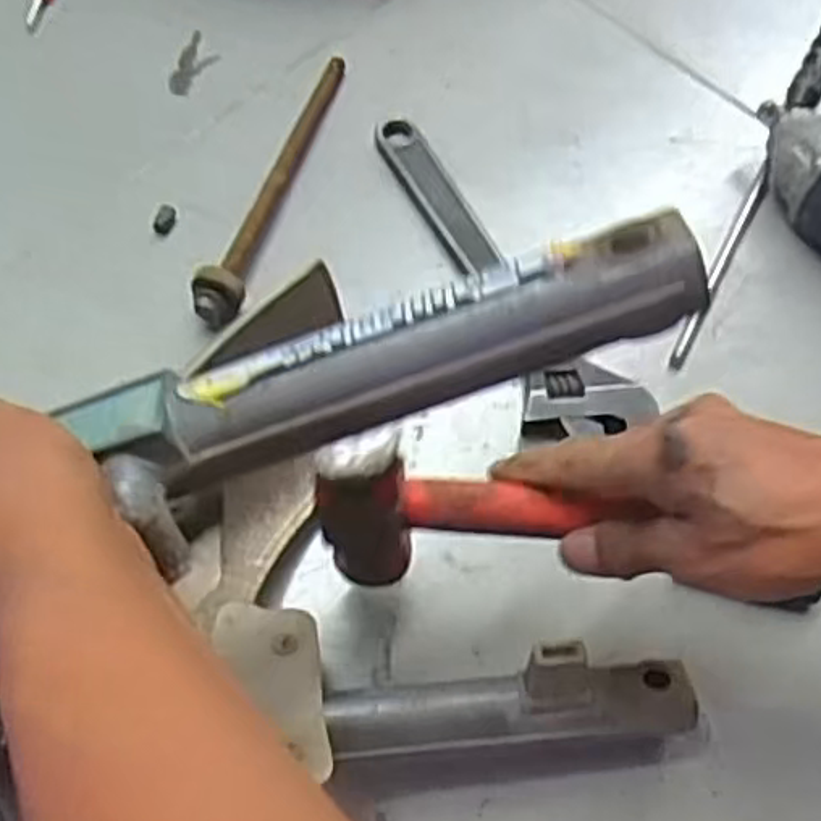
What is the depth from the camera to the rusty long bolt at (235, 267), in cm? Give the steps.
Edges: (331, 57), (207, 331)
Real span across the line of sight: about 19.3 cm
Span in pixels = sqrt((331 - 207)^2 + (331 - 57)^2) = 301 px
Focal length: about 1000 px
Depth = focal length * real span / span in pixels = 1000 * 19.3 / 301 = 64.1 cm
